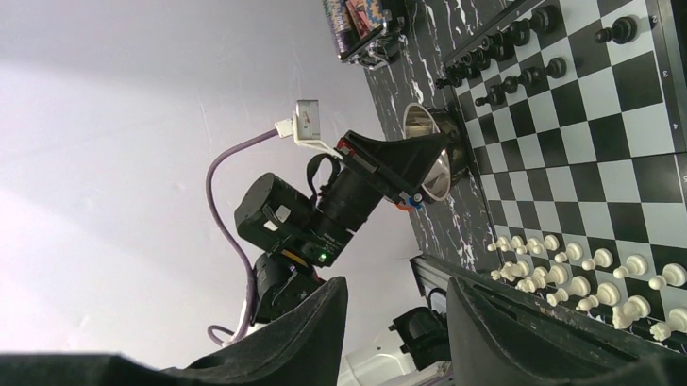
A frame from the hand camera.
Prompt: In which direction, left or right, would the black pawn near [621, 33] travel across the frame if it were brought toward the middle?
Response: left

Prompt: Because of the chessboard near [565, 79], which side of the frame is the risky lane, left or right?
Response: right

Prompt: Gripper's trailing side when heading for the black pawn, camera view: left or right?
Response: left

